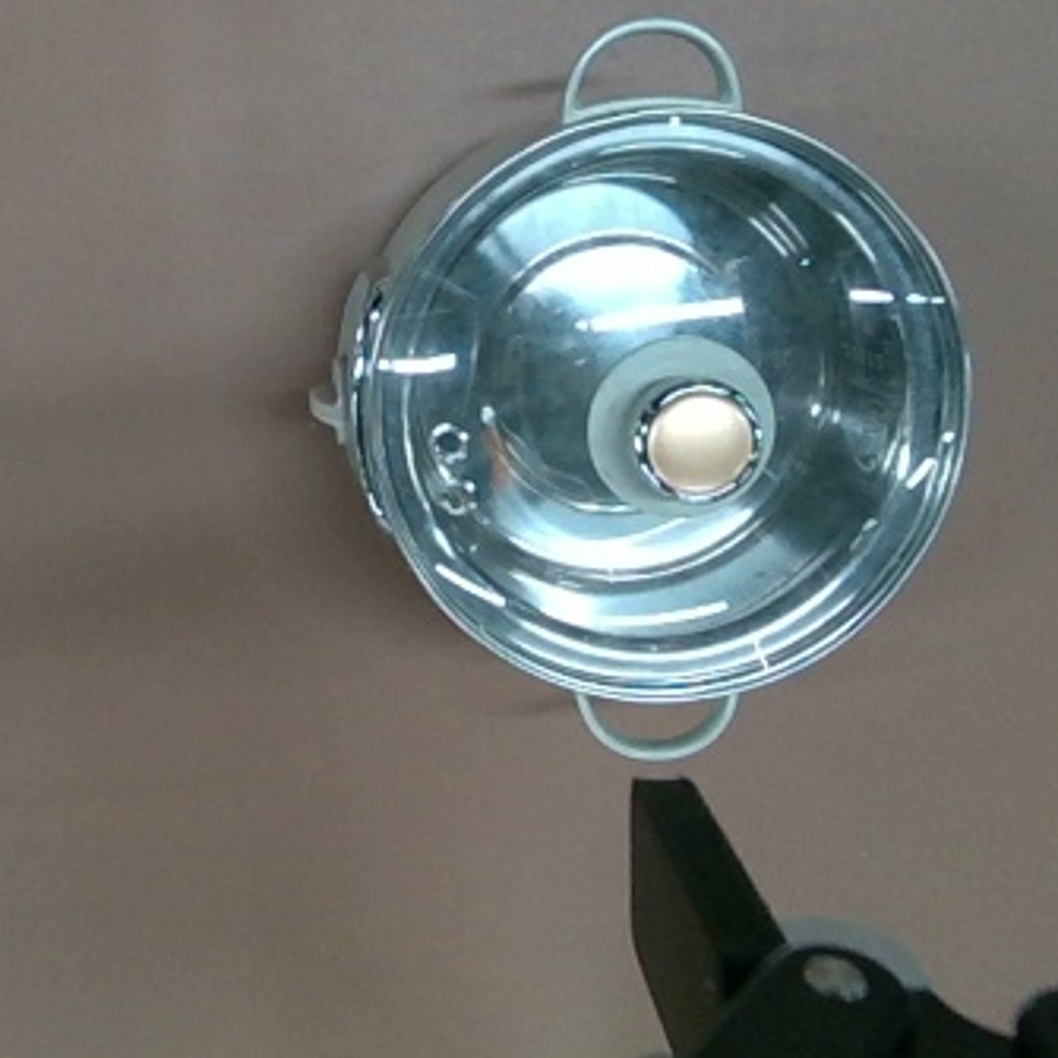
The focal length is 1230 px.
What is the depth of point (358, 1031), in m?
0.671
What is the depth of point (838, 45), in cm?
59.5
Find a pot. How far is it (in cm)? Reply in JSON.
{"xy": [642, 402], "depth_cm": 44.9}
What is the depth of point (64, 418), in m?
0.627
